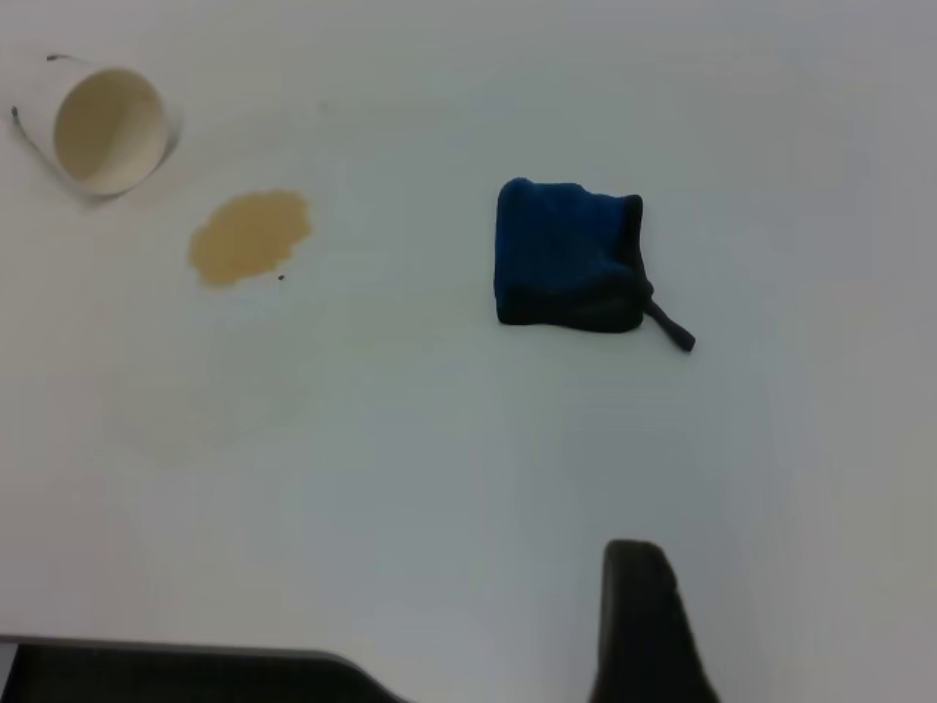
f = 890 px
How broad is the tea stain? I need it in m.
0.085 metres

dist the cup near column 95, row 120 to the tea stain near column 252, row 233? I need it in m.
0.140 metres

